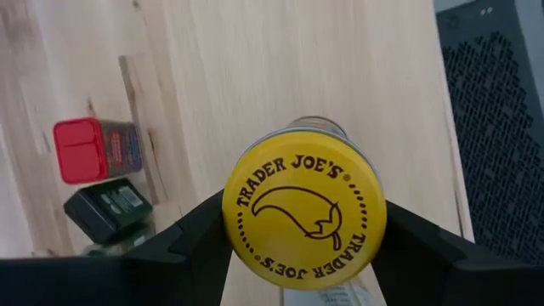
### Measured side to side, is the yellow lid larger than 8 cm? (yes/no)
no

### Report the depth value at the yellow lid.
8 cm

